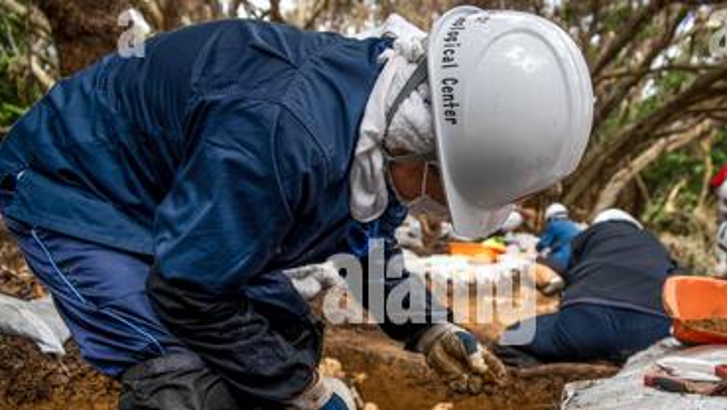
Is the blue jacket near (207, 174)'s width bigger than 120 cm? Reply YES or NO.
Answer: NO
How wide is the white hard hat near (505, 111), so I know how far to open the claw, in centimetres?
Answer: 21.1
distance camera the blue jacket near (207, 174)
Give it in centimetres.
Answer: 104.5
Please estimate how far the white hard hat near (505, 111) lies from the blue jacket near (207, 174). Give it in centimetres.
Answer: 38.8
